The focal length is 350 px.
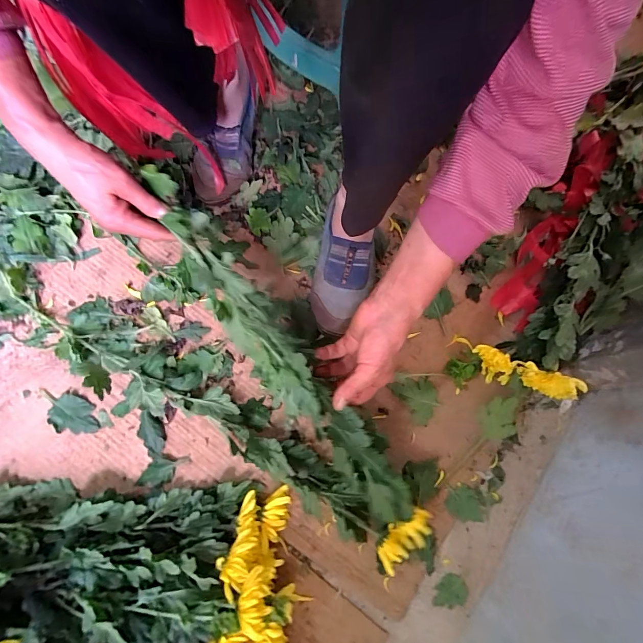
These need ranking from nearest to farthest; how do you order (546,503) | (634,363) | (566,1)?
(566,1)
(634,363)
(546,503)

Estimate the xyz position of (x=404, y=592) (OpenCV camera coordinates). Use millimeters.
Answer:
(104, 339, 436)

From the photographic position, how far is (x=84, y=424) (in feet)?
1.567

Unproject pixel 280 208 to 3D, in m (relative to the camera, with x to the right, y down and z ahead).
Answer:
(-0.064, -0.177, 0.546)

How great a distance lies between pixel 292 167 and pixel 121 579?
58.6cm

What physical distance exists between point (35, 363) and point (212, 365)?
10.17 inches

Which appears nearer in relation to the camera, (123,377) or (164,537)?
(164,537)

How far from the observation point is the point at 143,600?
0.360m

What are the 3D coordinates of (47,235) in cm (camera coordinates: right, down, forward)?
(-42.0, -13.1, 53.4)

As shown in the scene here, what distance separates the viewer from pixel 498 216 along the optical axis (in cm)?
29.2

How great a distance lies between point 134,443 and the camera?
0.480 m

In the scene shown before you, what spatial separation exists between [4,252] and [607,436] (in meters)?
0.846

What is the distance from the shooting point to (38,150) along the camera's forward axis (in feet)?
1.093

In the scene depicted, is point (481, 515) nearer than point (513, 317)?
Yes

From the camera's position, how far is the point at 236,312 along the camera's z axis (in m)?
0.384

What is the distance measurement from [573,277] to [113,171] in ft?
1.827

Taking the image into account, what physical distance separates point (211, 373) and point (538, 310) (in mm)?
459

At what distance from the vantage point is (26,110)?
12.21 inches

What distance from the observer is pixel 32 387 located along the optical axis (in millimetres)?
493

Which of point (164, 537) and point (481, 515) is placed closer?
point (164, 537)

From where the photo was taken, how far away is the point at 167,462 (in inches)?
18.24

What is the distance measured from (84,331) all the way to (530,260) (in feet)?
2.179

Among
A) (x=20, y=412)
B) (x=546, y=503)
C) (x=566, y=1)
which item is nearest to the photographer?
(x=566, y=1)
